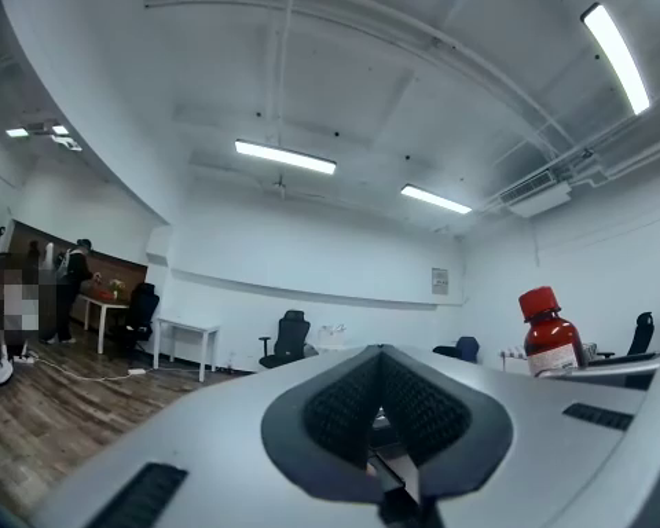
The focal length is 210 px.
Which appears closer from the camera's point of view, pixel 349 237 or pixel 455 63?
pixel 455 63

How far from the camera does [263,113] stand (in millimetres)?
2452

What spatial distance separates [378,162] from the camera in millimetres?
3016

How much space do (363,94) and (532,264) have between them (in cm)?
394.8

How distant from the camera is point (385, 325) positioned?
3.92 m

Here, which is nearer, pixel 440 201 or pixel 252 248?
pixel 440 201

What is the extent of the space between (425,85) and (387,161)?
53.28 inches

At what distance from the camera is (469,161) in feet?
8.25

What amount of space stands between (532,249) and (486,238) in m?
1.17

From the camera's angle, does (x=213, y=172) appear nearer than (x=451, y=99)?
No

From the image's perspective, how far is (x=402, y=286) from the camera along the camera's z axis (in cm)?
405.1

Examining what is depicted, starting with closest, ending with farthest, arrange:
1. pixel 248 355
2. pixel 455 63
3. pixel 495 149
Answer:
pixel 455 63 < pixel 495 149 < pixel 248 355

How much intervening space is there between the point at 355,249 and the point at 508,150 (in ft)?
10.40

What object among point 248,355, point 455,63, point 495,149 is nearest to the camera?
point 455,63

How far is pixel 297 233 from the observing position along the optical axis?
12.757 ft

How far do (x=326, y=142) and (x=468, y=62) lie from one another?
213.1cm

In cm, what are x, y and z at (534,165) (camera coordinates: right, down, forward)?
(322.8, -155.6, 209.6)

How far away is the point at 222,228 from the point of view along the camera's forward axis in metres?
3.67

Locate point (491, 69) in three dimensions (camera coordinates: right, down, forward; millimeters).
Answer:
(1505, -1947, 1123)

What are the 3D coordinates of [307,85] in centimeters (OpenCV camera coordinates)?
(-37.3, -207.4, 198.9)

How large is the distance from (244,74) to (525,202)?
437.1 centimetres

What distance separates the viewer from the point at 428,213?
4059 millimetres

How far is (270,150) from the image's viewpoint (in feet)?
7.60
